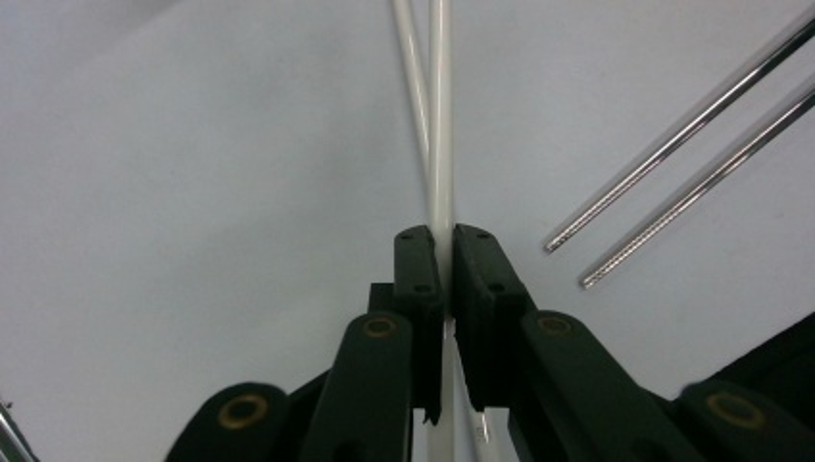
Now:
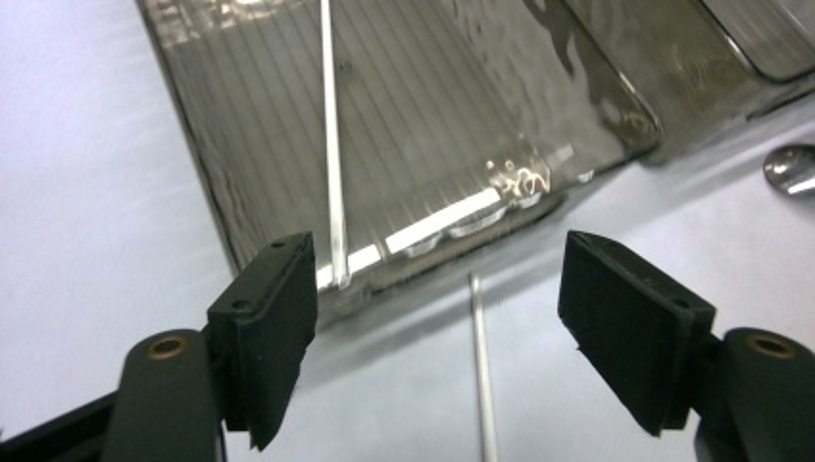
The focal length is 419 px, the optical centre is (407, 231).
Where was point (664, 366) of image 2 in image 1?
on the gripper
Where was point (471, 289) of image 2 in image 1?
out of view
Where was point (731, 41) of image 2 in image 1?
out of view
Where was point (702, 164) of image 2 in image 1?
out of view
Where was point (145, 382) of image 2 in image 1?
on the gripper
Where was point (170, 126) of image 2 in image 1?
out of view
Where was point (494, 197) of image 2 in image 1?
out of view
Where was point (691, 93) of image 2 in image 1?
out of view
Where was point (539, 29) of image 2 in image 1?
out of view
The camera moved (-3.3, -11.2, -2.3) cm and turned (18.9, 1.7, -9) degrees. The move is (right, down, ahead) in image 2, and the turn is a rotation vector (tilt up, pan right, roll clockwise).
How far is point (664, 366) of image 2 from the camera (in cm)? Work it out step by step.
In image 1: it moves with the camera, so can't triangulate
Estimated depth ≈ 7.0 cm
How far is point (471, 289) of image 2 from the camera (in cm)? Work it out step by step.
In image 1: out of view, so can't triangulate
Estimated depth ≈ 20.5 cm
